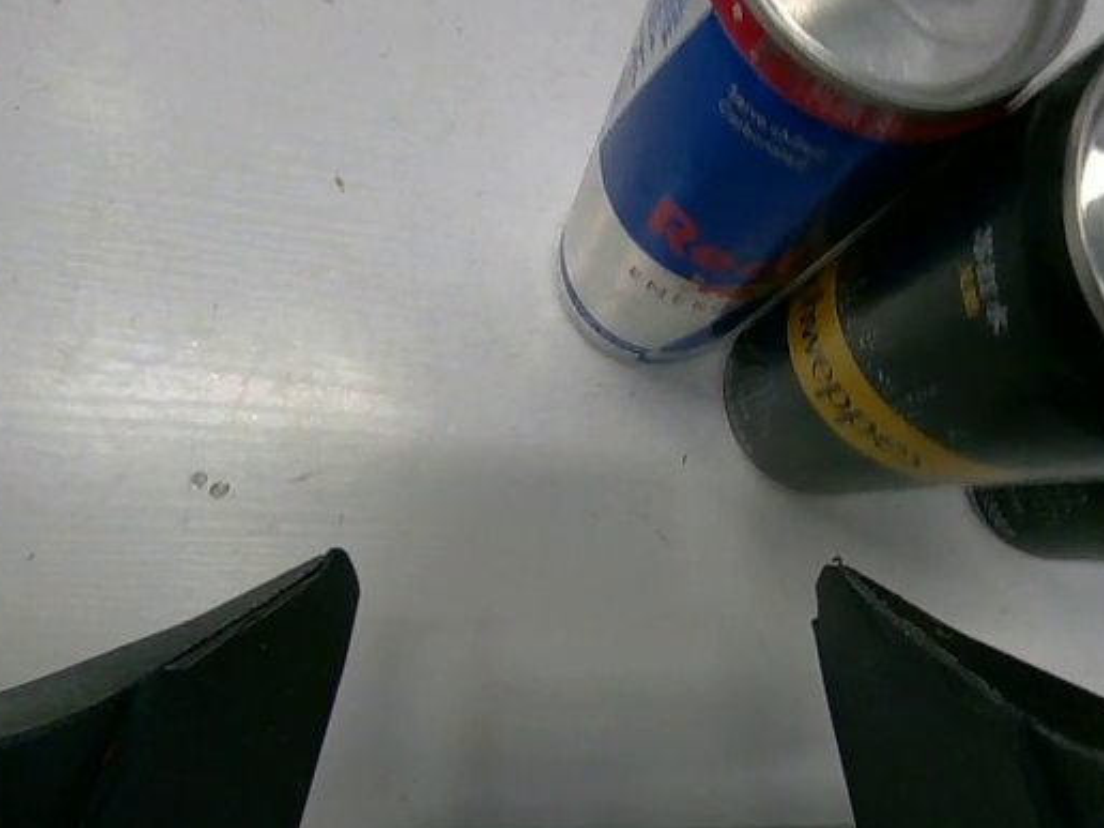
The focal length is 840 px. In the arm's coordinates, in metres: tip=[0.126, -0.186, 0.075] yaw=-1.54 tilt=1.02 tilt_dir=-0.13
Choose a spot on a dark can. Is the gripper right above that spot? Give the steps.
Dark can: pixel (1004, 315)
Where the gripper would land: (525, 580)
Gap right in the image ≈ 0.040 m
Gap up in the image ≈ 0.033 m
Image right, in the arm's axes = (cos(yaw), sin(yaw)) = (cos(-1.54), sin(-1.54)) = (0.031, -1.000)
Image up, in the arm's axes = (-sin(yaw), cos(yaw)) = (1.000, 0.031)
Move = gap right * image right + gap up * image up = 0.040 * (0.031, -1.000) + 0.033 * (1.000, 0.031) = (0.034, -0.039) m
New position = tip + move = (0.126, -0.186) + (0.034, -0.039) = (0.160, -0.225) m
Distance to move = sqrt(0.034^2 + (-0.039)^2) = 0.052 m
Lined up (within 0.02 m)? 0.052 >= 0.02, so no
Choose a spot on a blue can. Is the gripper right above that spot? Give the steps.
Blue can: pixel (779, 165)
Where the gripper would land: (525, 580)
Gap right in the image ≈ 0.018 m
Gap up in the image ≈ 0.058 m
Image right, in the arm's axes = (cos(yaw), sin(yaw)) = (cos(-1.54), sin(-1.54)) = (0.031, -1.000)
Image up, in the arm's axes = (-sin(yaw), cos(yaw)) = (1.000, 0.031)
Move = gap right * image right + gap up * image up = 0.018 * (0.031, -1.000) + 0.058 * (1.000, 0.031) = (0.059, -0.016) m
New position = tip + move = (0.126, -0.186) + (0.059, -0.016) = (0.185, -0.202) m
Distance to move = sqrt(0.059^2 + (-0.016)^2) = 0.061 m
Lined up (within 0.02 m)? 0.061 >= 0.02, so no
